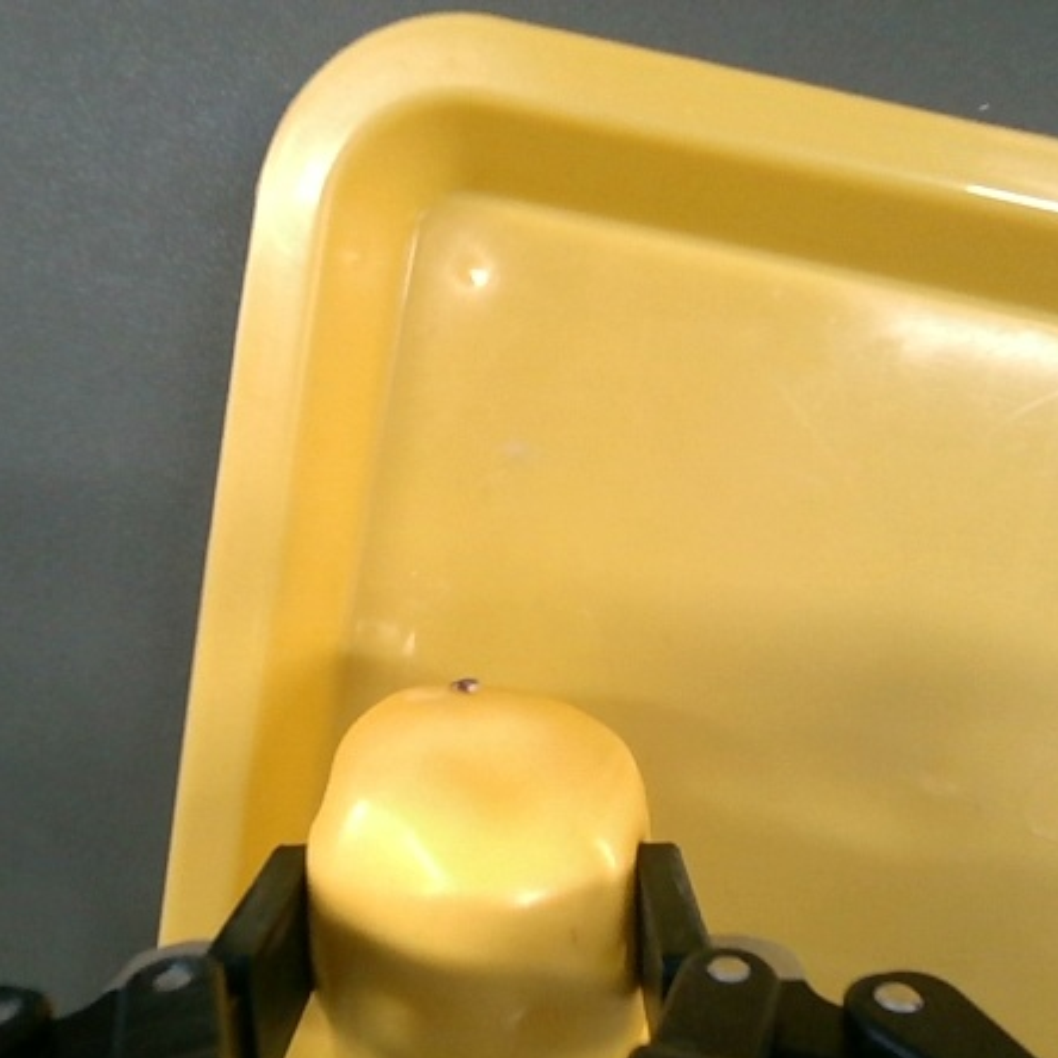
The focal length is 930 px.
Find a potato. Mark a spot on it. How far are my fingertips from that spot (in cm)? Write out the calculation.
Where the fingertips would meet: at (478, 931), depth: about 16.4 cm
Potato: at (477, 870), depth: about 13.3 cm
Ahead = object depth - fingertip depth = 13.3 - 16.4 = -3.1 cm
Right of the fingertips: about 0.2 cm
Down from the fingertips: about -2.1 cm
Total distance = sqrt(ahead^2 + right^2 + down^2) = sqrt((-3.1)^2 + 0.2^2 + (-2.1)^2) = 3.7 cm
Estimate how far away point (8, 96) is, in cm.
18.6
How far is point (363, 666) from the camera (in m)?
0.20
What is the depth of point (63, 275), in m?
0.19
